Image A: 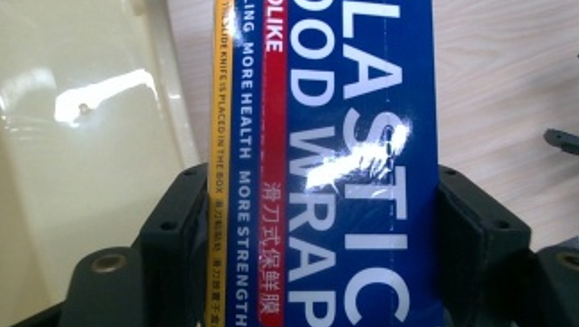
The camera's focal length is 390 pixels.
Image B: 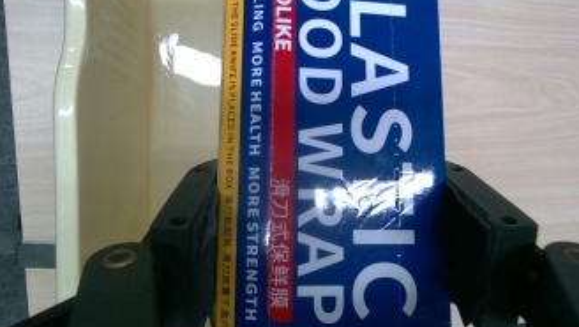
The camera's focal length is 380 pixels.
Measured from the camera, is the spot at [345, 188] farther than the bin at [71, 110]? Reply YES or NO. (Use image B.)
NO.
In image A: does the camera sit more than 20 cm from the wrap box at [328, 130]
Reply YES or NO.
NO.
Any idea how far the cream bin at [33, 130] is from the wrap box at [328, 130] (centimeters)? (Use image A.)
32.4 cm.
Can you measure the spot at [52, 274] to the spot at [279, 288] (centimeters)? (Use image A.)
32.6 cm.
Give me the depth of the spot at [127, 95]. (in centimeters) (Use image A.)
33.9 cm.
